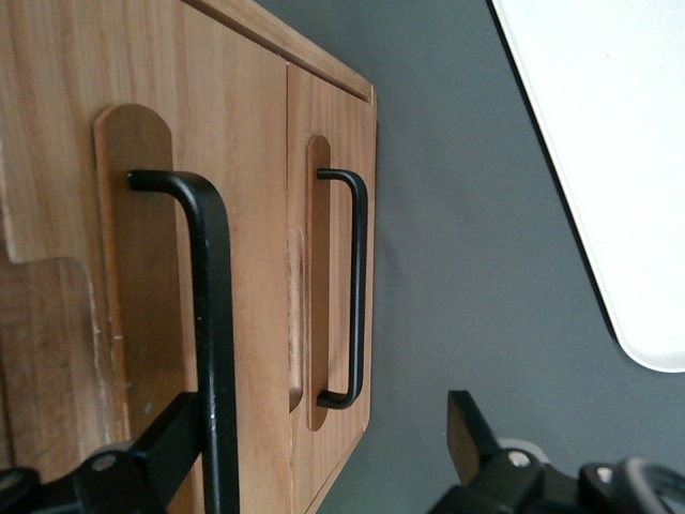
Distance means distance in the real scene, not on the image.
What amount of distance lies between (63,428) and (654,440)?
0.423 meters

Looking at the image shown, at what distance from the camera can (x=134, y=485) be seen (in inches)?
3.34

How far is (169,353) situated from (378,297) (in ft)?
0.915

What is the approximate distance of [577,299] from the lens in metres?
0.350

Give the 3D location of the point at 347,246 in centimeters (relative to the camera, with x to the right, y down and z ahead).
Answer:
(0.0, -0.9, 32.8)

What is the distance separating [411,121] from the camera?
379 mm

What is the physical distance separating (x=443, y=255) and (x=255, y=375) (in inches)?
8.82

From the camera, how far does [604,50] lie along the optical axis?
31.2cm

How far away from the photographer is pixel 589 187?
0.331 meters

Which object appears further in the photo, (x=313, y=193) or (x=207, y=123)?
(x=313, y=193)

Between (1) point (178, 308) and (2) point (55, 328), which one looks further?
(1) point (178, 308)

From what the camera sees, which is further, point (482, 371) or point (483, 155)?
point (482, 371)

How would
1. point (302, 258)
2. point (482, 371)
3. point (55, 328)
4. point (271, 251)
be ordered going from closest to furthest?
point (55, 328) → point (271, 251) → point (302, 258) → point (482, 371)

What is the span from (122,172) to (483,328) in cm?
33.4

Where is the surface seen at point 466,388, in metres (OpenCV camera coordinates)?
(0.116, 0.128, 0.401)

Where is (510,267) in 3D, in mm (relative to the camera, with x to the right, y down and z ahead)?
(145, 9, 367)

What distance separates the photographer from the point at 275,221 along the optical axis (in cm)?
23.8

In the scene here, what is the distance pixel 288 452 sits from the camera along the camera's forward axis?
27.1cm

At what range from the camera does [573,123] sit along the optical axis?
32.7 centimetres

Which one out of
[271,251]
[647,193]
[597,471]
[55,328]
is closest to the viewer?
[597,471]

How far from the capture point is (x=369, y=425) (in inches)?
17.76

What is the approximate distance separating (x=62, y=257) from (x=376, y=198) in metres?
0.309

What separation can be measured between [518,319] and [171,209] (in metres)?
0.317
